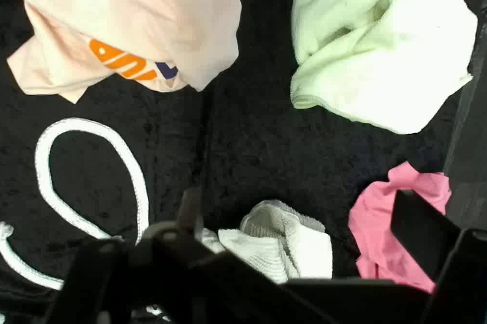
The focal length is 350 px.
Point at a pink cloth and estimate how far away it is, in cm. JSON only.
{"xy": [386, 261], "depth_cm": 52.1}
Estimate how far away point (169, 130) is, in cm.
42.1
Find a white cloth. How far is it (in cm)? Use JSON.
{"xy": [384, 28], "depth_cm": 37.1}
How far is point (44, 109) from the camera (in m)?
0.387
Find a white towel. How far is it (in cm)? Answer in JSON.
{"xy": [279, 230], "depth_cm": 46.6}
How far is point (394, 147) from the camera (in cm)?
48.3
